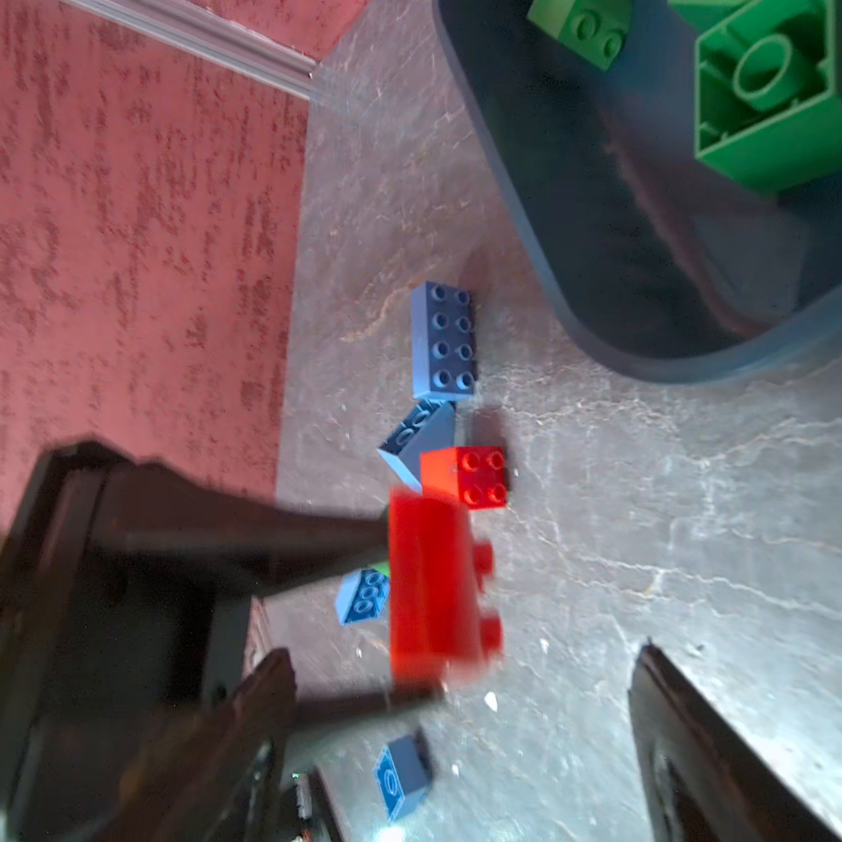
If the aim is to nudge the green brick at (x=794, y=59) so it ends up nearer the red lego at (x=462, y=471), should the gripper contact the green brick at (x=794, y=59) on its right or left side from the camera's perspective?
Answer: right
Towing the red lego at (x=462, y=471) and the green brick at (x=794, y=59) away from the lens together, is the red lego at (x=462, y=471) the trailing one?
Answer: no
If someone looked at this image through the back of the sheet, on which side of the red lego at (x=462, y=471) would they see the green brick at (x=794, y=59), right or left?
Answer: left
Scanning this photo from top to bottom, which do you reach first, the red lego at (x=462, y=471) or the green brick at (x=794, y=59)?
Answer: the green brick
